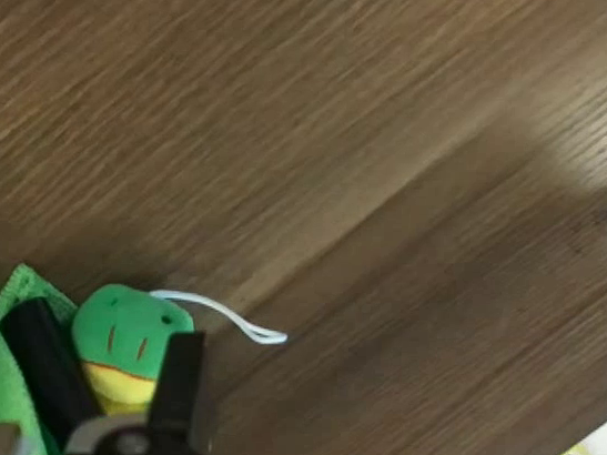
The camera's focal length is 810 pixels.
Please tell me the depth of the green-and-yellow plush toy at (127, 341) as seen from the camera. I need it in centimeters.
26.5 centimeters

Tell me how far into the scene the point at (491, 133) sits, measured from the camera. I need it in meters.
0.290 meters

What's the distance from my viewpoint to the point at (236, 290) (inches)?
11.3 inches

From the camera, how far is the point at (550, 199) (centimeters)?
30.5 centimeters

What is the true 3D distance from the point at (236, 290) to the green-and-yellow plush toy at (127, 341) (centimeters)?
4.4 centimeters

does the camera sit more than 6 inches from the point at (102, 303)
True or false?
True

